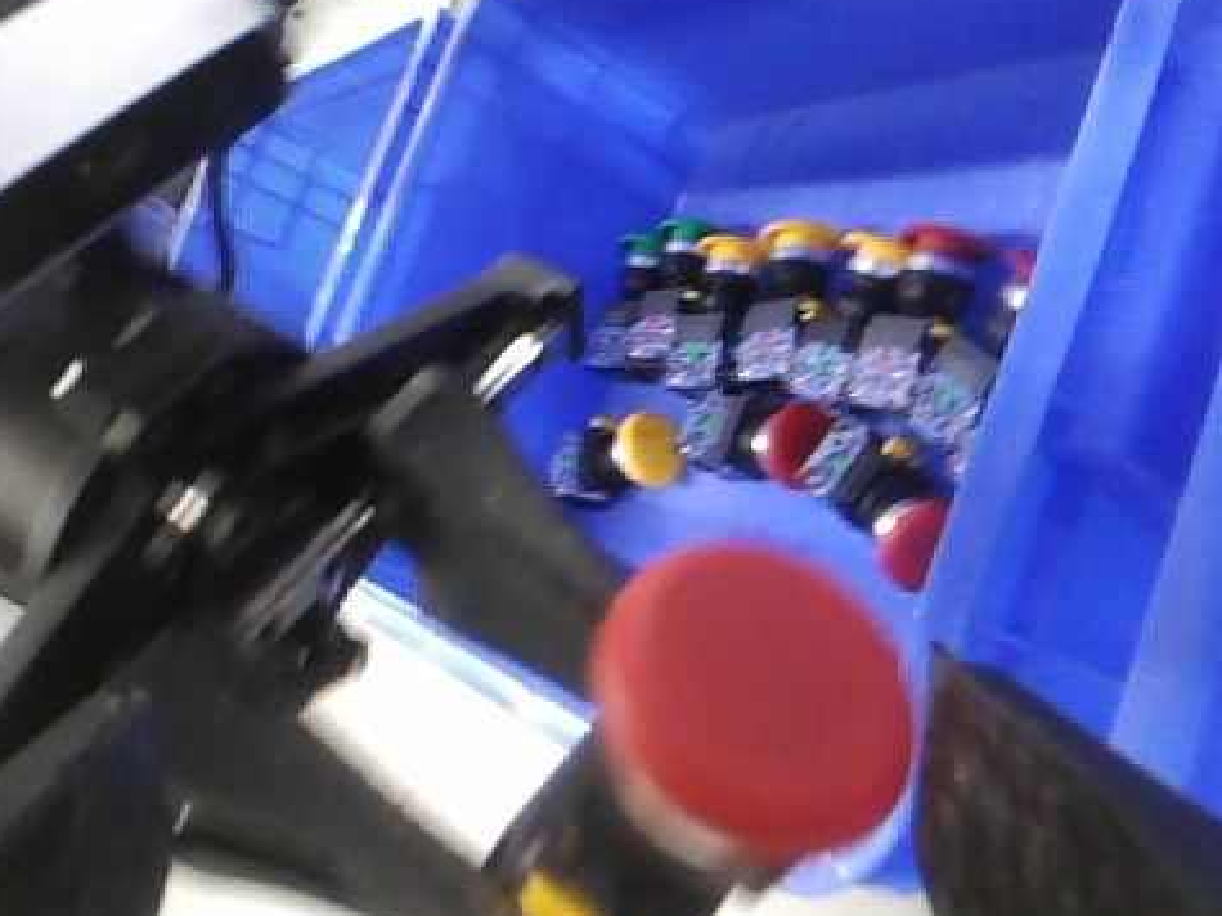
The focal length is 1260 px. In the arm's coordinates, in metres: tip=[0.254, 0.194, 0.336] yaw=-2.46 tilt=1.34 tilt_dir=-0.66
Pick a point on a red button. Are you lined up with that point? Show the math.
Red button: pixel (747, 688)
Going straight down, the gripper lands at: (751, 891)
Offset right in the picture ≈ 0.007 m
Offset up in the picture ≈ 0.020 m
Picture right, in the arm's axes = (cos(yaw), sin(yaw)) = (cos(-2.46), sin(-2.46)) = (-0.777, -0.630)
Picture up, in the arm's axes = (-sin(yaw), cos(yaw)) = (0.630, -0.777)
Move = offset right × picture right + offset up × picture up = 0.007 × (-0.777, -0.630) + 0.020 × (0.630, -0.777) = (0.007, -0.020) m
Goal = tip + move = (0.254, 0.194) + (0.007, -0.020) = (0.261, 0.174) m
Distance to move = √(0.007² + (-0.020)²) = 0.021 m
Lined up (within 0.02 m)? 0.021 ≥ 0.02, so no
